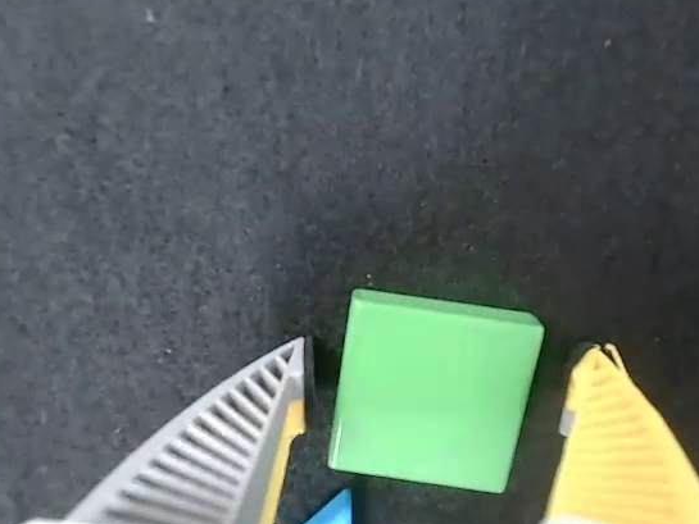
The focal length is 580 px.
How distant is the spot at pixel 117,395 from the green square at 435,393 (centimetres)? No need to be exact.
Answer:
Around 7 centimetres.
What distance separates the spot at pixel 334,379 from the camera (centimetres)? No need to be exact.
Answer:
It's 13 centimetres away.
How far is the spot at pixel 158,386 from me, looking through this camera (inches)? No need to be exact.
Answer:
It's 5 inches away.
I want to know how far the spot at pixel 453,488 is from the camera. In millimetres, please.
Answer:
About 139 millimetres.
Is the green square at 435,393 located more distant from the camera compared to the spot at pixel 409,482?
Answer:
No.
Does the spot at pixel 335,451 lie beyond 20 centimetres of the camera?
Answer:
No.
